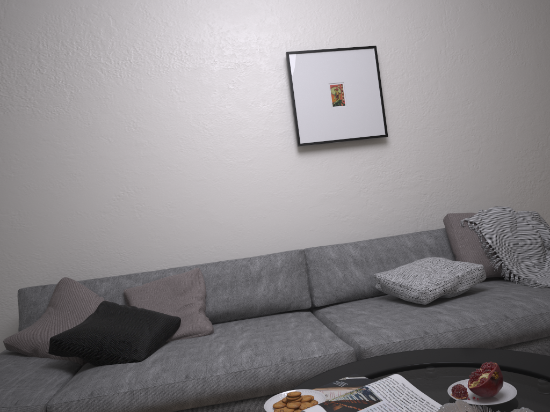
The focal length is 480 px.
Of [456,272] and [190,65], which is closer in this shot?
[456,272]

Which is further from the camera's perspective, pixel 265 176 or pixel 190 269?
pixel 265 176

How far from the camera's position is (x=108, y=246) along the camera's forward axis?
273 cm

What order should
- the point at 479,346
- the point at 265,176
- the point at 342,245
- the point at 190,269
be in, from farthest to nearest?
the point at 265,176
the point at 342,245
the point at 190,269
the point at 479,346

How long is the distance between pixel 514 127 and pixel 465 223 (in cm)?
99

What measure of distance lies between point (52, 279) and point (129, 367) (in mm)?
1159

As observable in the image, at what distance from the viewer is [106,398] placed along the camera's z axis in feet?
5.33

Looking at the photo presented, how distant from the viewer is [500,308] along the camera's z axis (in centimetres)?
199

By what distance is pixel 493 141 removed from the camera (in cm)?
317

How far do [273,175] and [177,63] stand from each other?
0.87 metres

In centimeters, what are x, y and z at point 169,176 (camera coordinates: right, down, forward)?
(-73, -18, 280)

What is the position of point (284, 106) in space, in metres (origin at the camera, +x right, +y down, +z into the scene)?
(-0.06, -0.62, 2.93)

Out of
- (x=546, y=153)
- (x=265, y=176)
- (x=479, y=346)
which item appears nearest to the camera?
(x=479, y=346)

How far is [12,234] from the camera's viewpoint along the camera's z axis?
8.68 ft

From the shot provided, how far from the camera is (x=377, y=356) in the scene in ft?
5.29

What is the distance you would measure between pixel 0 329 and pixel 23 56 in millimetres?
1526

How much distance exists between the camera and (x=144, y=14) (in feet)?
9.18

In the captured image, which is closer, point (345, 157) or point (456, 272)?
point (456, 272)

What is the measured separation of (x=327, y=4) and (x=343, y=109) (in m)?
0.69

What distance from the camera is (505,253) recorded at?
8.31ft

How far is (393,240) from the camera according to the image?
272cm

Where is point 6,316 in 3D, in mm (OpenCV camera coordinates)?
(-1591, 607, 2630)

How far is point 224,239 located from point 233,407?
1.28 m
